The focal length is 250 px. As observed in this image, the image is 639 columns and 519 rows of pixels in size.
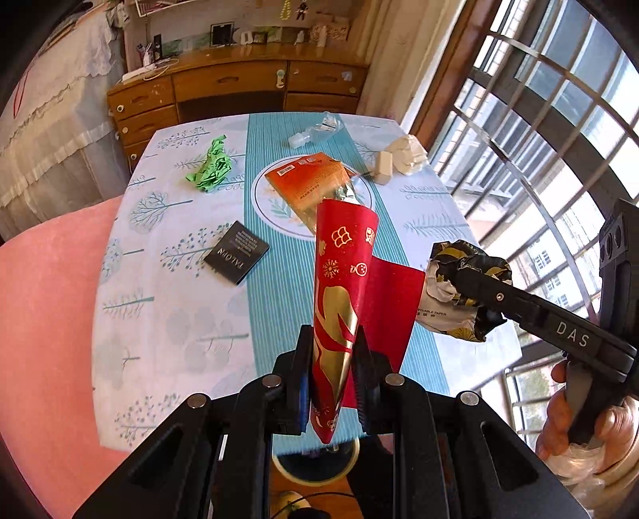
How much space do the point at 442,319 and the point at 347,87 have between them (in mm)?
1105

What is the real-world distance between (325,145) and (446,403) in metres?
0.510

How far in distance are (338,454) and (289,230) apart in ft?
2.322

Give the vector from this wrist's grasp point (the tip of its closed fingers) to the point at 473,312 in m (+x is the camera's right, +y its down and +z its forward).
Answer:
(0.104, -0.006, 0.027)

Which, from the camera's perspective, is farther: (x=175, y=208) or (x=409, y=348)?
(x=175, y=208)

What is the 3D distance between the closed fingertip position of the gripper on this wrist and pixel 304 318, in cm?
16.3

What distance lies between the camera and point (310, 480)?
1.658ft

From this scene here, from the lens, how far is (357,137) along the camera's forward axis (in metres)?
0.502

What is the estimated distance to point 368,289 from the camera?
135 mm

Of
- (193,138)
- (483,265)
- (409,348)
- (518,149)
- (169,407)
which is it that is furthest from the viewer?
(518,149)

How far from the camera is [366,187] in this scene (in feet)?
1.378

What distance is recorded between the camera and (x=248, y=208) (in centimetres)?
35.3

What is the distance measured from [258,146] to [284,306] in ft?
1.108

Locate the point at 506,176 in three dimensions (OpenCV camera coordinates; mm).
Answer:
(1223, -680, 1293)

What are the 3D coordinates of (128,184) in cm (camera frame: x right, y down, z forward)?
(-40.0, -17.7, 33.9)

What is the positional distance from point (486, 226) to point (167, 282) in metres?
1.914

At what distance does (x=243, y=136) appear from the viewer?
0.444 m

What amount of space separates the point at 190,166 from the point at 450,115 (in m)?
0.931

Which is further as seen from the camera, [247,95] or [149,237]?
[247,95]

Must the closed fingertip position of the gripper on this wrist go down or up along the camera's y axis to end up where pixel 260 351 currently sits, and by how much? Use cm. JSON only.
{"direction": "down", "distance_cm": 5.3}

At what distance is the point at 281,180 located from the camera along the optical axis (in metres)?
0.383

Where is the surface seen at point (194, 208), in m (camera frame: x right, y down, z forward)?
(-0.216, -0.105, 0.337)

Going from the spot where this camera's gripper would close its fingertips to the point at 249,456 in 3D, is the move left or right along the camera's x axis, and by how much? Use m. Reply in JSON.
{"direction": "left", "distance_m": 0.019}

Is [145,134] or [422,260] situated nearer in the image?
[422,260]

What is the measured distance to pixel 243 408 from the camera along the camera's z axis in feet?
0.199

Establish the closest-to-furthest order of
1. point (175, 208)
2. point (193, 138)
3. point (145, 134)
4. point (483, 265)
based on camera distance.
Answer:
point (483, 265) < point (175, 208) < point (193, 138) < point (145, 134)

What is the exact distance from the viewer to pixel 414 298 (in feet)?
0.439
